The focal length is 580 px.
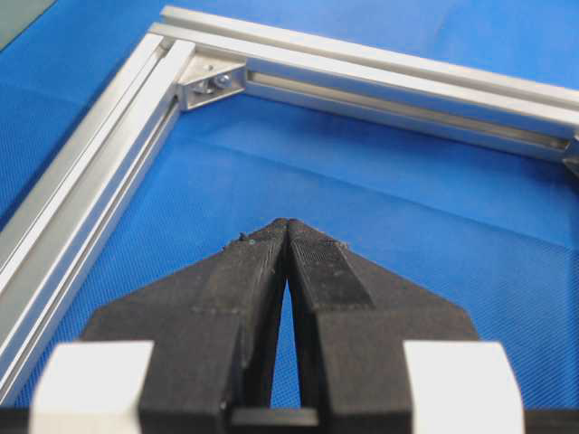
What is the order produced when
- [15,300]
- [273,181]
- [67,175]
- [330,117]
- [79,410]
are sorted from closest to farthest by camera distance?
[79,410] < [15,300] < [67,175] < [273,181] < [330,117]

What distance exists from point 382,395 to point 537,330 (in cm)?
21.6

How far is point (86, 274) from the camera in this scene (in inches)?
10.05

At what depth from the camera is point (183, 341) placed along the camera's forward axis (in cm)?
7.0

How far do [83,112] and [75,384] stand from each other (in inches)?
11.21

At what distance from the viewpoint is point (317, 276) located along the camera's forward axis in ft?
0.32

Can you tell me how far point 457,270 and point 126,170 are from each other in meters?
0.17

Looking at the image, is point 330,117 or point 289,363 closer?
point 289,363

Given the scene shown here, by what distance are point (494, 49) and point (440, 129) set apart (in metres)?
0.10

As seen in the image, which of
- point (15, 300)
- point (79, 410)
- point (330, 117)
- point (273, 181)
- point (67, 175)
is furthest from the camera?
point (330, 117)

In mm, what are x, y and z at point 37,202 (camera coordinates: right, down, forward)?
(-107, -4, 255)

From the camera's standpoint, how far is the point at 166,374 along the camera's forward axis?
65 mm

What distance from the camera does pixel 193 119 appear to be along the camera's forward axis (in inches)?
12.81

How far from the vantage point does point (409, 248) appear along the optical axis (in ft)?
0.90

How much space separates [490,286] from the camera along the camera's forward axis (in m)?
0.26

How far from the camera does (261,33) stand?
0.34m

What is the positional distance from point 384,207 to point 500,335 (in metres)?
0.08

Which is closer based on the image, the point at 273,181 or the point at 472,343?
the point at 472,343

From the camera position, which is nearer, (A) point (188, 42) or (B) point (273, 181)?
(B) point (273, 181)

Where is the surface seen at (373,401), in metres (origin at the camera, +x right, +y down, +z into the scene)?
(0.010, 0.020, 0.062)

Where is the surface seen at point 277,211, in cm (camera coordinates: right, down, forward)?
(-0.1, -0.1, 28.5)

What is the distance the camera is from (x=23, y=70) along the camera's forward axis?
0.34 meters

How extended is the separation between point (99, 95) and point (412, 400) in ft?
1.01
